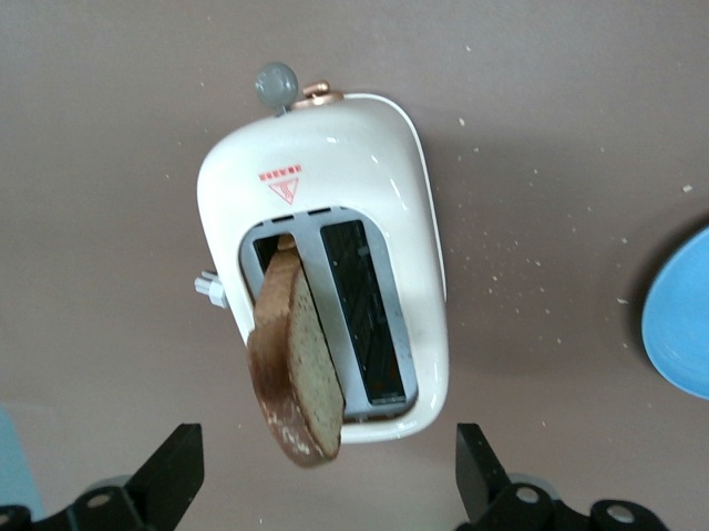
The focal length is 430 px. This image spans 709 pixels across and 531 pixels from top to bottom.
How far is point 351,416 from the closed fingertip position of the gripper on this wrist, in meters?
0.14

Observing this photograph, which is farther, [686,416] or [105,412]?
[105,412]

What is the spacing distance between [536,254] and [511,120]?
0.408 feet

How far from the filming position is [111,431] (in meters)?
0.57

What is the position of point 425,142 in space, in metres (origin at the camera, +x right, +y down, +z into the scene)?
(0.058, -0.110, 0.369)

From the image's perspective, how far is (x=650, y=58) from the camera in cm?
32.3

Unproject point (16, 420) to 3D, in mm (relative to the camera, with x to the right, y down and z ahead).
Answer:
(-469, 207, 585)

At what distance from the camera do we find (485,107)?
0.35 m

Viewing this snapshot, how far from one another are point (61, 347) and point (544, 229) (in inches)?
22.18

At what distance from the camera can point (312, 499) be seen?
0.57 metres

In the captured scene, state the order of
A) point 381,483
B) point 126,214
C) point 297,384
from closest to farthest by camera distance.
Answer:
point 297,384 < point 126,214 < point 381,483

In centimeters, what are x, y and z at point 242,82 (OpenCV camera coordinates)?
(-10.0, -16.2, 36.9)

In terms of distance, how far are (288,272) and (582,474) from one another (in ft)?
1.50

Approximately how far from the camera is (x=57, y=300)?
0.49 meters

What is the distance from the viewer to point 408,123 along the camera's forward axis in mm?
356

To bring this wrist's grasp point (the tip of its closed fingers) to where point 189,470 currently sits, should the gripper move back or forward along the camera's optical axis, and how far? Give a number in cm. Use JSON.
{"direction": "back", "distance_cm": 2.5}

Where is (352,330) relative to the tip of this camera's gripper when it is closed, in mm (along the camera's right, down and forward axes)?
(7, -25, 103)

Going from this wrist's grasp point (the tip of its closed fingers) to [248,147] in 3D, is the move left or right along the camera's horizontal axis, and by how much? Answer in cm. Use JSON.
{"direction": "left", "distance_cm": 4.7}

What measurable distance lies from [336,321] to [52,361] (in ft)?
1.51

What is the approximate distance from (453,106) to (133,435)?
55.9cm

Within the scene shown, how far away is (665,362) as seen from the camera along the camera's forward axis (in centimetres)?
40.2

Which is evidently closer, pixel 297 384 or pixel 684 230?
pixel 297 384

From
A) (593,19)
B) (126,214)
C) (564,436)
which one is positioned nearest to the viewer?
(593,19)

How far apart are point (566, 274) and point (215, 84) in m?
0.36

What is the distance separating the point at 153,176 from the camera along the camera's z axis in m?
0.41

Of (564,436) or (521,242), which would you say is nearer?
(521,242)

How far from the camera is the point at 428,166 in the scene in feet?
1.24
